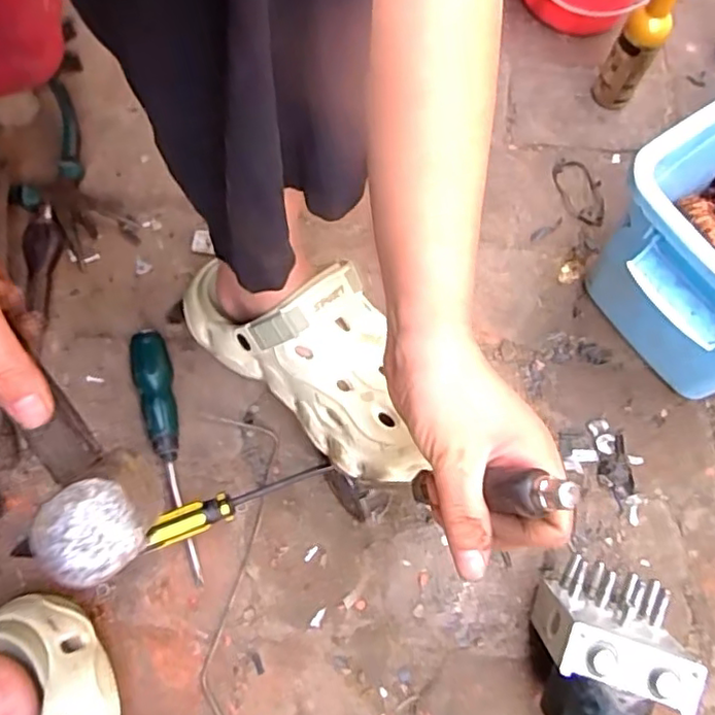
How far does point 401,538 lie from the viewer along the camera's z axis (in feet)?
1.653

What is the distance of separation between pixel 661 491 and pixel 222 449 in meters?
0.362

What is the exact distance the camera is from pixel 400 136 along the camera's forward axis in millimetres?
314

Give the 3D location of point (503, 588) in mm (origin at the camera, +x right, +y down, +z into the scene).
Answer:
(112, 177, 489)

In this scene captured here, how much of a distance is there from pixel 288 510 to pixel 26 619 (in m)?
0.187

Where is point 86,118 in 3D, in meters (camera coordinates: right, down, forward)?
(-0.265, -0.233, 0.629)

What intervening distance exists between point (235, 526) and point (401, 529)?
0.424 feet

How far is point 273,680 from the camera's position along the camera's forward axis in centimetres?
45.7

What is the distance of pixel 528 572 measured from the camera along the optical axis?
494 millimetres

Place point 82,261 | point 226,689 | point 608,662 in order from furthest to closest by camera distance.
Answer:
point 82,261, point 226,689, point 608,662

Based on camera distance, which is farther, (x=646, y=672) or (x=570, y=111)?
(x=570, y=111)

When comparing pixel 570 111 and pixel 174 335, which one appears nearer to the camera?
pixel 174 335

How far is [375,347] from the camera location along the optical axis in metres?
0.455

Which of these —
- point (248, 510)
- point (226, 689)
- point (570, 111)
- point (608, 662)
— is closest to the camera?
point (608, 662)

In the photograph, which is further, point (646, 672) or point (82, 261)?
point (82, 261)

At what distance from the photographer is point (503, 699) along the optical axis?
0.455 m

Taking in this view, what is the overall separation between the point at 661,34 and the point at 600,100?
92 millimetres

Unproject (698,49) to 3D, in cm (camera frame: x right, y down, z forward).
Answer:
(39.3, -35.5, 72.3)

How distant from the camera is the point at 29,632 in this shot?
400 millimetres

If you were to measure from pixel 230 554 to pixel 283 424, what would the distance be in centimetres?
10.9

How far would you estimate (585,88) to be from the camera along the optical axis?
0.690 meters

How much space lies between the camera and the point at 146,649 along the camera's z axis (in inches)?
18.04

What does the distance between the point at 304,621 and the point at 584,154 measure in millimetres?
527
